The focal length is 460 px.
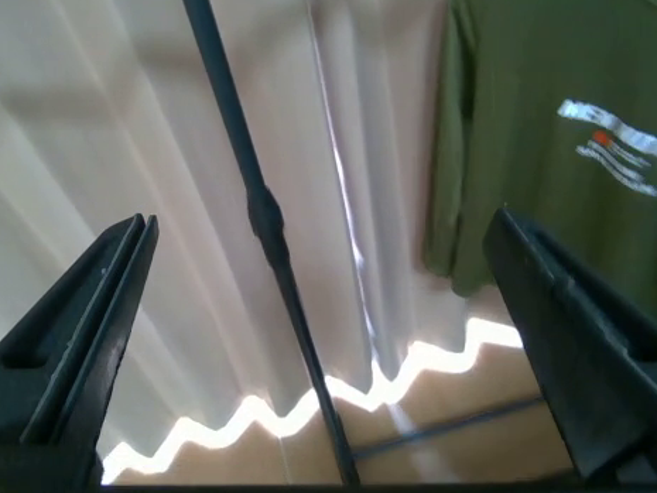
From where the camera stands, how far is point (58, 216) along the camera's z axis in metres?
0.572

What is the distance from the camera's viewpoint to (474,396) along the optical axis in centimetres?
107.8

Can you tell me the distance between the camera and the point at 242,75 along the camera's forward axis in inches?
20.52

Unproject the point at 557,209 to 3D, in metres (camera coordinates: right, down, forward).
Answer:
(0.255, -0.042, 0.541)

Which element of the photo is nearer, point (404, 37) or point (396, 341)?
point (404, 37)

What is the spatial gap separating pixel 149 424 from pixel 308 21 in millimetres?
873

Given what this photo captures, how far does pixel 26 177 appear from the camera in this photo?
1.716 feet

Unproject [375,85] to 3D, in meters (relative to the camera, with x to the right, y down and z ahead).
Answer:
(0.057, -0.202, 0.583)

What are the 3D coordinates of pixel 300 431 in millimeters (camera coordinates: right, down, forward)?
(-67, 434, 1081)

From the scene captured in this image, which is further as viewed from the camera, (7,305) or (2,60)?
(7,305)

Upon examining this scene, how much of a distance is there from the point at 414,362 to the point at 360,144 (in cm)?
60.1

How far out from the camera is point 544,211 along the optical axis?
55.3cm

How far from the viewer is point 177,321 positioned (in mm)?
777

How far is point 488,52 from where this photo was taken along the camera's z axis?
1.510 feet

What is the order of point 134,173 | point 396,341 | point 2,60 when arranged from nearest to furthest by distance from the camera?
point 2,60 < point 134,173 < point 396,341

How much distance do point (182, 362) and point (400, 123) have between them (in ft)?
1.913

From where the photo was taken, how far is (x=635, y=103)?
0.415 metres

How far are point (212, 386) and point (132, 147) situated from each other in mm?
579

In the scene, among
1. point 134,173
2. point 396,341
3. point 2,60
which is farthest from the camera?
point 396,341

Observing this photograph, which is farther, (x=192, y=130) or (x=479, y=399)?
(x=479, y=399)

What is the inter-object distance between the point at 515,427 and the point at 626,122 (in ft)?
2.604

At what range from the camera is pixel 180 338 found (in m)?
0.811

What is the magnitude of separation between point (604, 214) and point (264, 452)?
0.873 meters
